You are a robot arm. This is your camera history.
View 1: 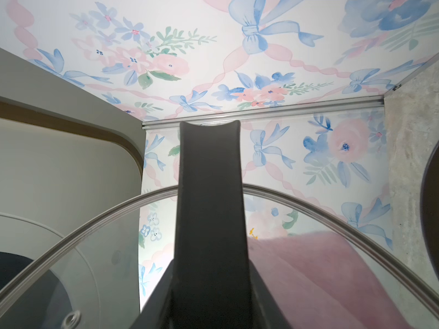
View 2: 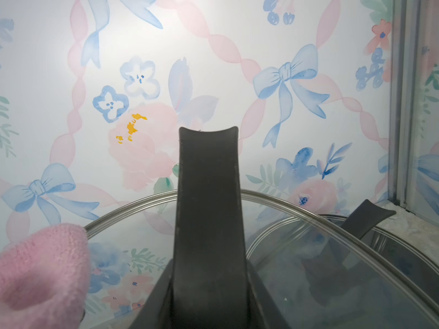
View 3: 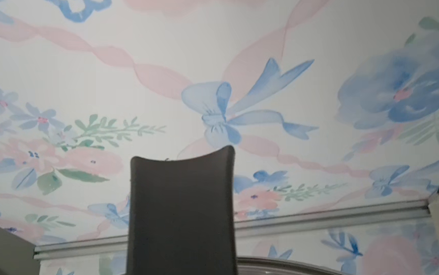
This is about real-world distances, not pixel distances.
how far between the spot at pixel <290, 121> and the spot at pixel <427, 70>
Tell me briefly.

~15.4 cm

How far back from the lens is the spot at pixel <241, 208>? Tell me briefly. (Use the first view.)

Depth: 9.1 cm.

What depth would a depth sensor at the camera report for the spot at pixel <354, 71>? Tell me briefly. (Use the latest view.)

40.5 cm from the camera.

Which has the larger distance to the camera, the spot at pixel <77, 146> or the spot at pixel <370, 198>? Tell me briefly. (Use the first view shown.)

I'd go with the spot at pixel <77, 146>.

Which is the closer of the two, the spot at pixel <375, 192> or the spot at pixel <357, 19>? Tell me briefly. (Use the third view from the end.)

The spot at pixel <357, 19> is closer.

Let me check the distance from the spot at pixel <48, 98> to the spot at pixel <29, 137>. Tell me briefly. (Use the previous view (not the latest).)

Looks like 8.3 cm.

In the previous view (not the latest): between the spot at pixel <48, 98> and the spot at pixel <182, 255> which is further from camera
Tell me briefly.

It's the spot at pixel <48, 98>.

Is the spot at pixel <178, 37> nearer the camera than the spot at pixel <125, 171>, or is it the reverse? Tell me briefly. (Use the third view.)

The spot at pixel <178, 37> sits closer.

